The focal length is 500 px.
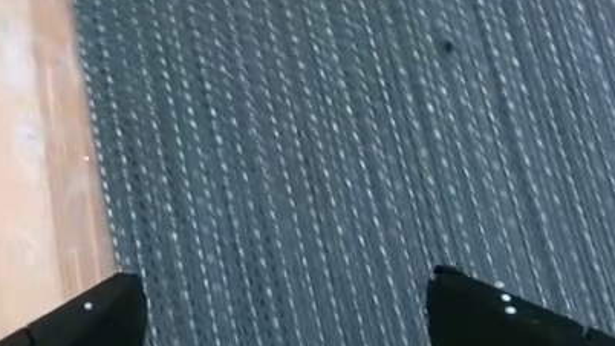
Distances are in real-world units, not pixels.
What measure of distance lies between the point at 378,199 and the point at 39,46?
0.455 ft

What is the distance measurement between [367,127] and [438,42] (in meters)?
0.04

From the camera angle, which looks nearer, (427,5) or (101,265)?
(101,265)

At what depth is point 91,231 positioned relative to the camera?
0.17m

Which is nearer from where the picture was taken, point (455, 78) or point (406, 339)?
point (406, 339)

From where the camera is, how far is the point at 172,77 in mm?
181

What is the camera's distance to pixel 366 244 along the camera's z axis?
0.18m

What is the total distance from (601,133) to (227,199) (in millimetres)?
137

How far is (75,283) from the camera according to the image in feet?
0.53

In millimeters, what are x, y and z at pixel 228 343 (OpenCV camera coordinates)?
(-27, 59, 165)

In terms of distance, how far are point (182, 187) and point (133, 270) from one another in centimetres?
3.4

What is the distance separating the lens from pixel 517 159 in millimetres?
189

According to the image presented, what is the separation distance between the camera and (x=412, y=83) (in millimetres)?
190

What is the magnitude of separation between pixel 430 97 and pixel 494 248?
5.8 centimetres

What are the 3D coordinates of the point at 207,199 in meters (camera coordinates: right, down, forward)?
(-0.036, 0.010, 0.174)

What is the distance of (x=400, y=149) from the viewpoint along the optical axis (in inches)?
7.29

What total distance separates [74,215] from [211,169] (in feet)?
0.17

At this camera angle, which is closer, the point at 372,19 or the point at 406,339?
the point at 406,339

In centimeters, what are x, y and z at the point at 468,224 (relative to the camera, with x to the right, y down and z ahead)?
(5.6, 1.8, 18.2)

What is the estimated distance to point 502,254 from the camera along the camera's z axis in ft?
0.60

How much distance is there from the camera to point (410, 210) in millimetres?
181
